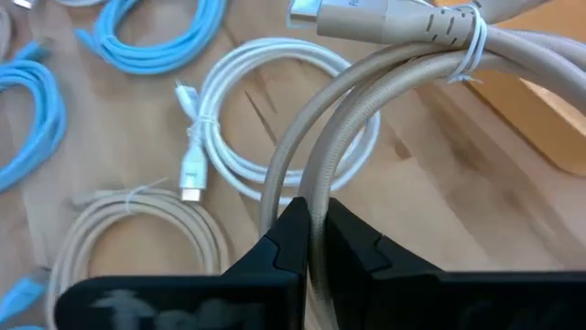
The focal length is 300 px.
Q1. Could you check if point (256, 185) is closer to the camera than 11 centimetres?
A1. No

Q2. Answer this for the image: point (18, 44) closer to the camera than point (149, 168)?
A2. No

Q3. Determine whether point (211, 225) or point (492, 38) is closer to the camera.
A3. point (492, 38)

